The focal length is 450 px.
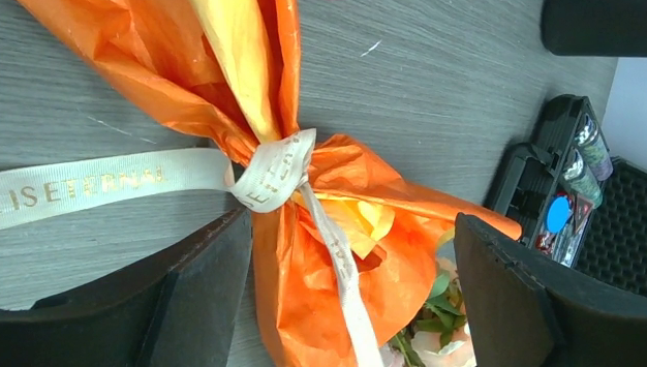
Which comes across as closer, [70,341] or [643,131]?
[70,341]

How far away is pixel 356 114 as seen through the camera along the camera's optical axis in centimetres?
35.3

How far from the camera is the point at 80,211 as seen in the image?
23.8cm

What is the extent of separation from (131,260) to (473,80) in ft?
1.198

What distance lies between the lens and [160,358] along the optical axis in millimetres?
85

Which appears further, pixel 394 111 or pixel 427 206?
pixel 394 111

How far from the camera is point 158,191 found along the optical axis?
0.861ft

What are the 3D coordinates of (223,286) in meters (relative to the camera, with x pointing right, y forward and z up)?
(-0.026, 0.123, -0.027)

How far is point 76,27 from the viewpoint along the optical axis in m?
0.184

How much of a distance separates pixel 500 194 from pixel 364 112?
266 mm

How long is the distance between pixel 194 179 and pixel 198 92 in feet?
0.251

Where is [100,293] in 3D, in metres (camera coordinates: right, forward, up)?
(-0.038, 0.081, -0.019)

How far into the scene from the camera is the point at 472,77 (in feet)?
1.492

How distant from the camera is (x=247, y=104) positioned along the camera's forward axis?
8.11 inches

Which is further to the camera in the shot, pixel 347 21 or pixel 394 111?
pixel 394 111

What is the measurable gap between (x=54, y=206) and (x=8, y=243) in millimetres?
24

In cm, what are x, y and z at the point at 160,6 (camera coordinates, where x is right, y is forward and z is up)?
(-7.1, 19.8, 7.8)

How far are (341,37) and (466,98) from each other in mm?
194

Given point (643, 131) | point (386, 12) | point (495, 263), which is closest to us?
point (495, 263)

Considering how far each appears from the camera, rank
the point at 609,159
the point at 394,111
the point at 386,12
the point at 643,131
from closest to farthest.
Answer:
the point at 386,12 < the point at 394,111 < the point at 609,159 < the point at 643,131

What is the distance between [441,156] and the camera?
0.453m

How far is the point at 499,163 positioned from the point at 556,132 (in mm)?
98

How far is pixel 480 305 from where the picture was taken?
0.115m
